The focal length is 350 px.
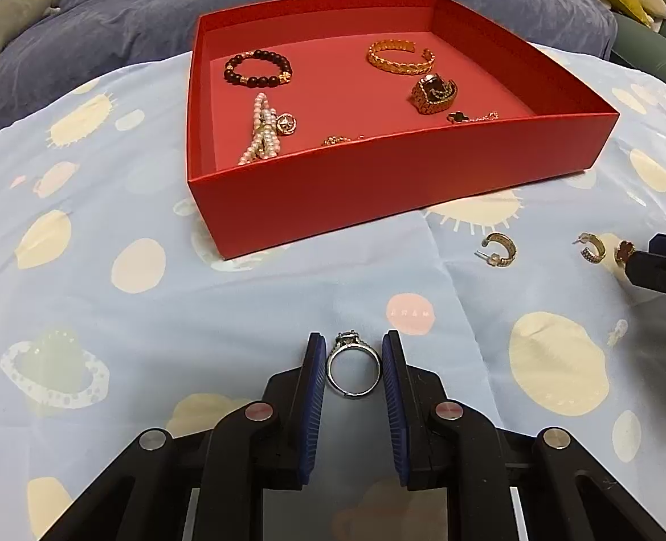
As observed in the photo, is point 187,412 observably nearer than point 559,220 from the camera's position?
Yes

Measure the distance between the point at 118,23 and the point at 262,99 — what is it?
68.4 cm

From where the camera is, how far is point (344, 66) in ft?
0.845

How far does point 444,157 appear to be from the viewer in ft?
0.471

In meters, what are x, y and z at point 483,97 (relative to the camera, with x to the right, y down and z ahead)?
(0.116, -0.134, 0.233)

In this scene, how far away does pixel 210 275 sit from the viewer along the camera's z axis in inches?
5.94

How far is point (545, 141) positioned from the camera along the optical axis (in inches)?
5.98

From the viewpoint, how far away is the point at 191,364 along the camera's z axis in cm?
12.8

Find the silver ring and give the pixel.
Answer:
[354, 369]

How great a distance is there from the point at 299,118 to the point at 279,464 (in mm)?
205

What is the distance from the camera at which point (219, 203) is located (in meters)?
0.127

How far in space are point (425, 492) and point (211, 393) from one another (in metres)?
0.085

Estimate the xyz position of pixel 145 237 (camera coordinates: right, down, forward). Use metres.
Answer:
(-0.096, -0.016, 0.162)

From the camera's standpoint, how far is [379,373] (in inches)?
4.96

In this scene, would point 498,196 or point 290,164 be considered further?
point 498,196

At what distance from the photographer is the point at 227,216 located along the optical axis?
13.4 cm

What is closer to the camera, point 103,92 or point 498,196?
point 498,196

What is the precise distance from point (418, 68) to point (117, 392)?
29.3cm
